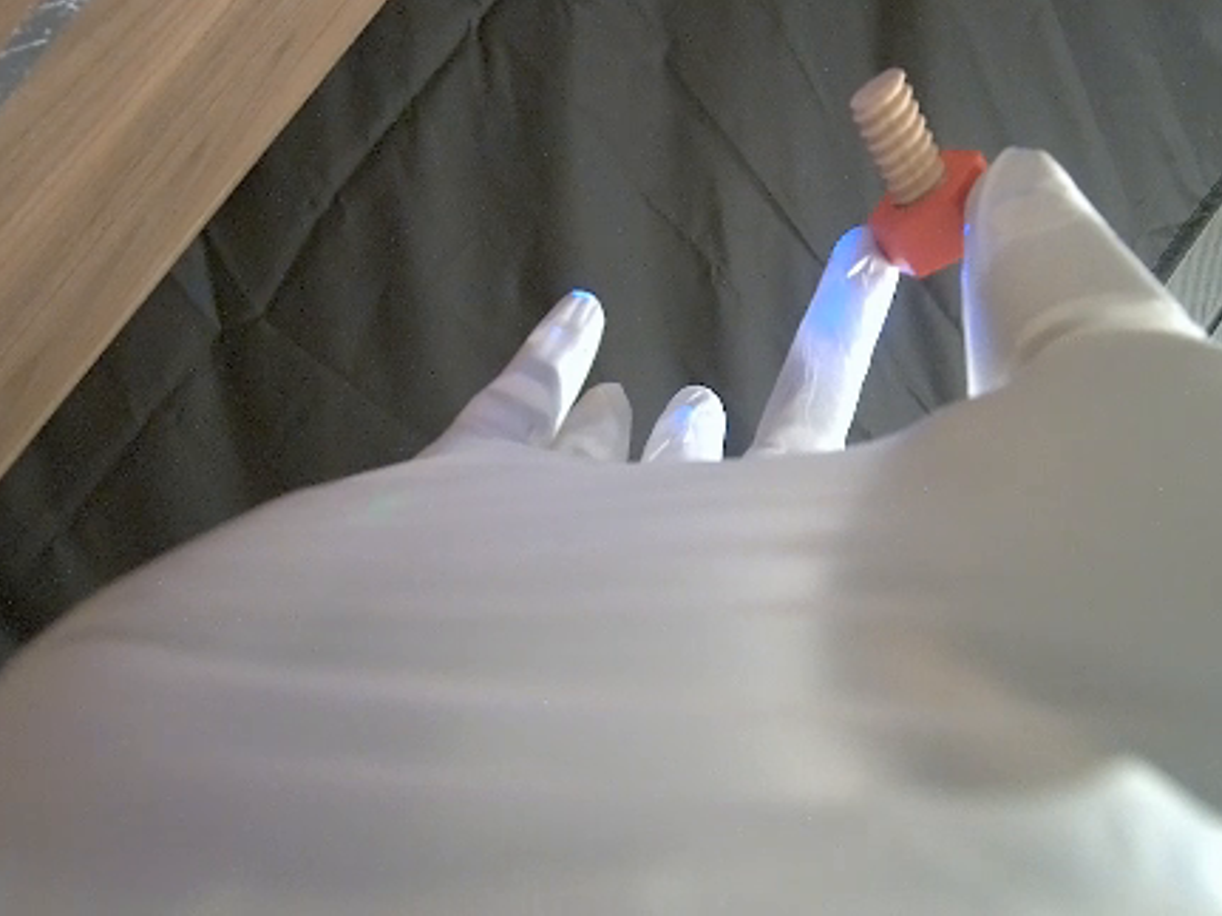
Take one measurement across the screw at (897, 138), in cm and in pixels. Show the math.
True size ≈ 2.3 cm
Opposite edges: (870, 81), (924, 193)
Size in pixels = √((924 − 870)² + (193 − 81)²) = 124 px
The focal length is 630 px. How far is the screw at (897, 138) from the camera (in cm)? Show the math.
Depth = focal length × true size / size in pixels = 630 × 2.3 / 124 = 11.7 cm
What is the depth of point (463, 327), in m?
0.554
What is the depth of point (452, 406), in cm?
56.6
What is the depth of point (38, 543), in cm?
48.4
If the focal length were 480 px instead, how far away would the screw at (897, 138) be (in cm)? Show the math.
Depth = focal length × true size / size in pixels = 480 × 2.3 / 124 = 8.9 cm
